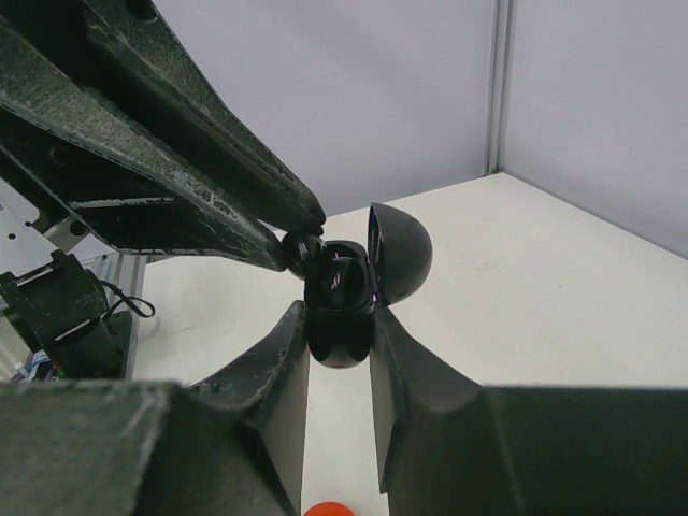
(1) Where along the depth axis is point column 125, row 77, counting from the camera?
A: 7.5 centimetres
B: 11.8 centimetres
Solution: B
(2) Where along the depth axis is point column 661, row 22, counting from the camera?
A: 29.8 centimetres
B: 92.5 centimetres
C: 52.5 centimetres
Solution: C
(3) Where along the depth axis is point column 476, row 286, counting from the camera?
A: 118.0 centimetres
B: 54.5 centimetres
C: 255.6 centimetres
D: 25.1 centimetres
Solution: B
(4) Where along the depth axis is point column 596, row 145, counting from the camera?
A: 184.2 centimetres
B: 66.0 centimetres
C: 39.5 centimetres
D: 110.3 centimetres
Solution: B
